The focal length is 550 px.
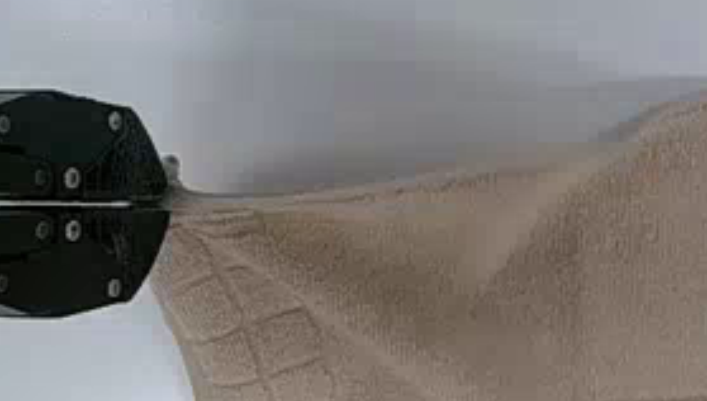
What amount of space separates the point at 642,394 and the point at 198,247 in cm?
23.3

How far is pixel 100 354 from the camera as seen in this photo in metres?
0.278

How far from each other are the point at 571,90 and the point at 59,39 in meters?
0.223

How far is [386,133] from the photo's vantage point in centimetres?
24.4

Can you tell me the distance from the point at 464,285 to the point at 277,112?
0.398ft

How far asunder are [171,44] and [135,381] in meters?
0.170

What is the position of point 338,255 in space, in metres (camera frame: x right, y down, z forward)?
(-0.007, 0.026, 0.261)

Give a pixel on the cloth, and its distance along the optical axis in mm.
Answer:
[515, 305], 269 mm

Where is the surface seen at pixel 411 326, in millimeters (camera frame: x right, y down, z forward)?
(29, 62, 272)

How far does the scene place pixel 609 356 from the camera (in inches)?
10.74

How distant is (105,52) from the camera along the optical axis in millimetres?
239

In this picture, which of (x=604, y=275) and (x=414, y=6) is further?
(x=604, y=275)

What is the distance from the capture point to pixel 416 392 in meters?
0.282

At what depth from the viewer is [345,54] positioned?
0.773 ft

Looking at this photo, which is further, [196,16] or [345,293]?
[345,293]

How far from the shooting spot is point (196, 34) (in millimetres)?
235

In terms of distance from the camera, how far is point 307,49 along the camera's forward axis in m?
0.235
